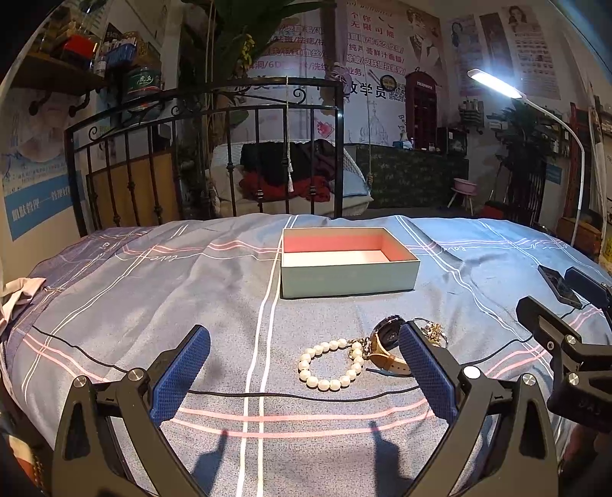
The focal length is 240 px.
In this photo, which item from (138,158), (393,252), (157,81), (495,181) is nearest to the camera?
(393,252)

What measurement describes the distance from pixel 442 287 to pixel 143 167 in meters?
1.058

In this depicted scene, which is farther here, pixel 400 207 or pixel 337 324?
pixel 400 207

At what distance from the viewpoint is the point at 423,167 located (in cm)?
248.5

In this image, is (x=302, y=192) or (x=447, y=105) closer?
(x=302, y=192)

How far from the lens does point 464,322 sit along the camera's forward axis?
0.234 m

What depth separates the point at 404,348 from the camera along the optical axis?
99mm

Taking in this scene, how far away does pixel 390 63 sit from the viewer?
7.206ft

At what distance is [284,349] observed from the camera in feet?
0.719

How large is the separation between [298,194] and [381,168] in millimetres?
1385

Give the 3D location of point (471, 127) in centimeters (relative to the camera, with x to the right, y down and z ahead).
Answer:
(237.8, -186.9, 235.5)

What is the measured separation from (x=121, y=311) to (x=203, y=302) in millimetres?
134

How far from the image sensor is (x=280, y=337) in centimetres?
23.5

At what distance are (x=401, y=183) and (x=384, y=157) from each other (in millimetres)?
372

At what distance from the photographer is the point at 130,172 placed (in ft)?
2.386

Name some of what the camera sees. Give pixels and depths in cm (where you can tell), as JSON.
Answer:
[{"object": "black iron headboard", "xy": [230, 164]}, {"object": "watch", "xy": [386, 346]}, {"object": "pearl bracelet", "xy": [329, 382]}, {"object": "pale green box", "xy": [348, 277], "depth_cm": 30.8}]

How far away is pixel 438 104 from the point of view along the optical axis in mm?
2477

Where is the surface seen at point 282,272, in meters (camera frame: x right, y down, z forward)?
(-0.030, 0.019, 0.298)
